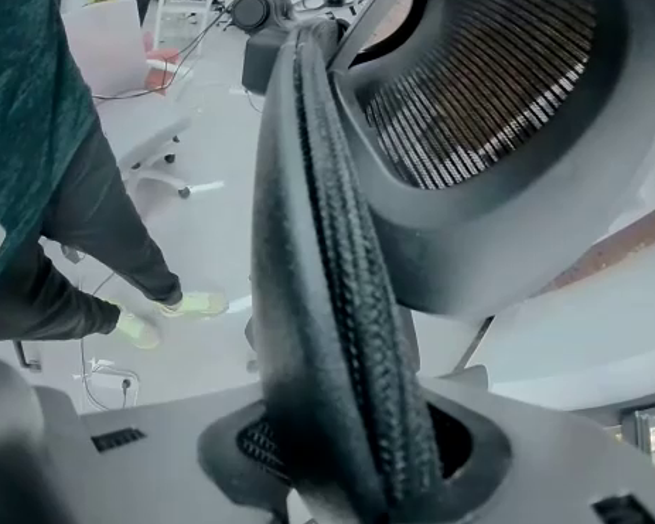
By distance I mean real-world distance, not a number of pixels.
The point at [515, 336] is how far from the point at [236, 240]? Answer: 1.959 m.
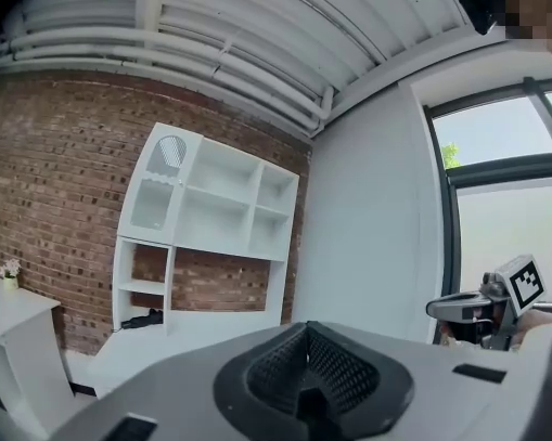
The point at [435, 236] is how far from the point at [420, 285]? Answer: 0.249 m.
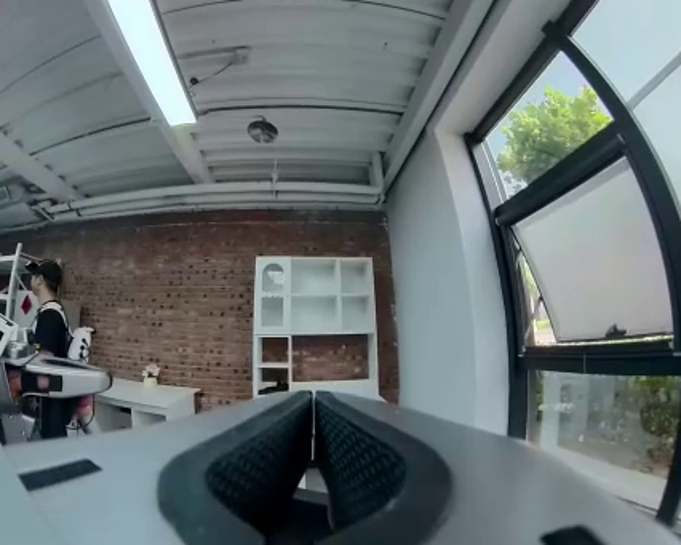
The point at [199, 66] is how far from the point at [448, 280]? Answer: 2.141 m.
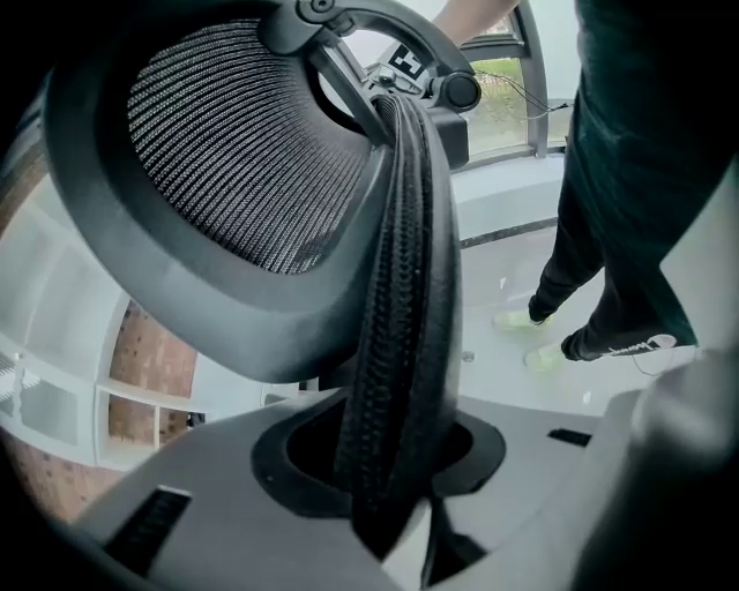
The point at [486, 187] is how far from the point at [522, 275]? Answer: 0.620 m.
